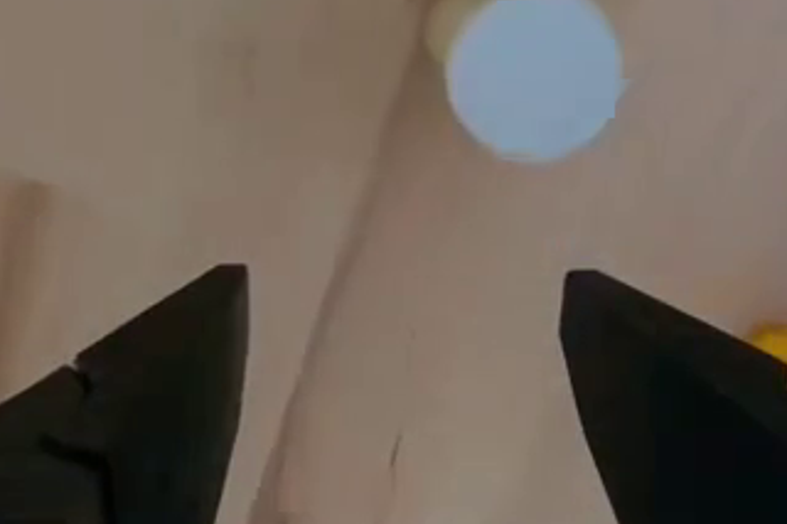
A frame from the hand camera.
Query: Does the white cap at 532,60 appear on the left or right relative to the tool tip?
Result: right
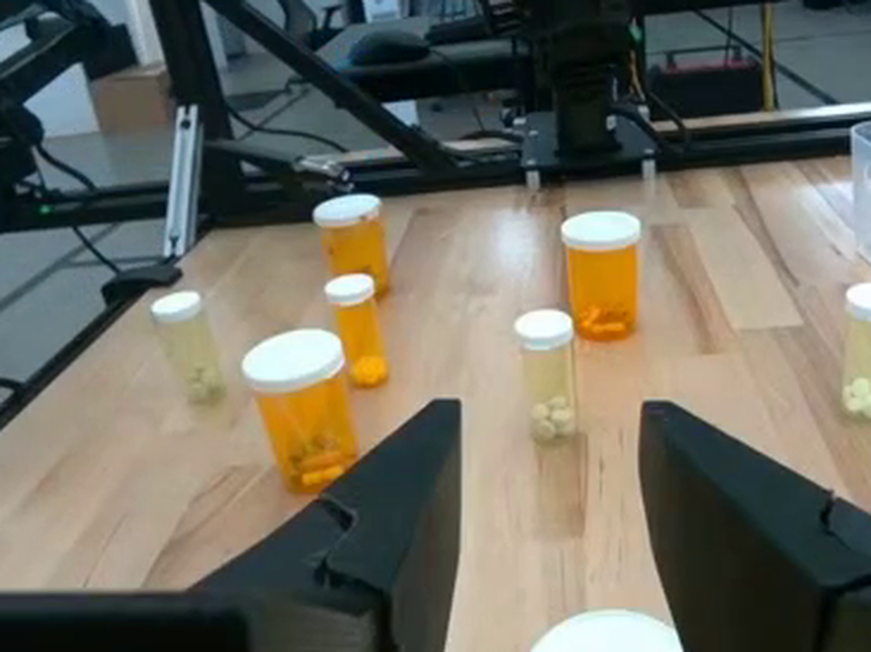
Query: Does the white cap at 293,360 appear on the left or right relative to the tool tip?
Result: left
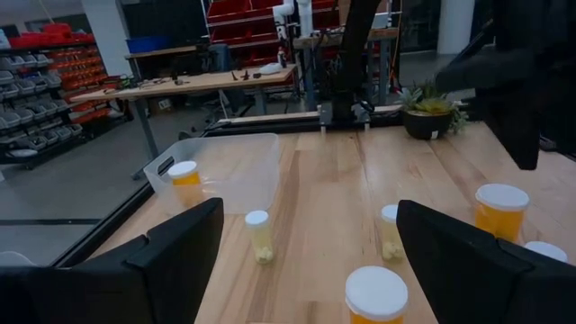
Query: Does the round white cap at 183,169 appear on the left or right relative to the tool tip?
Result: left
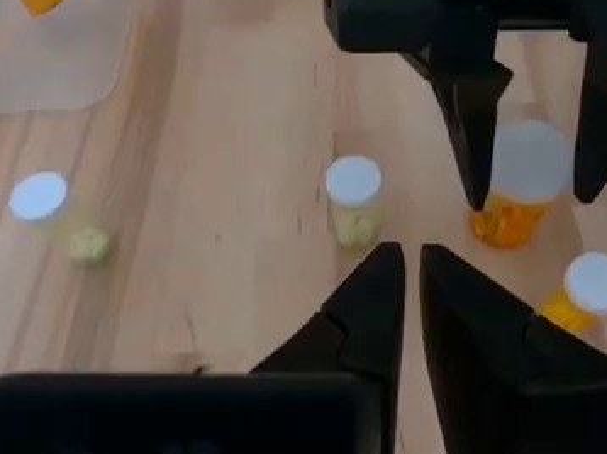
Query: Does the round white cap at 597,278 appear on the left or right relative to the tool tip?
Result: right
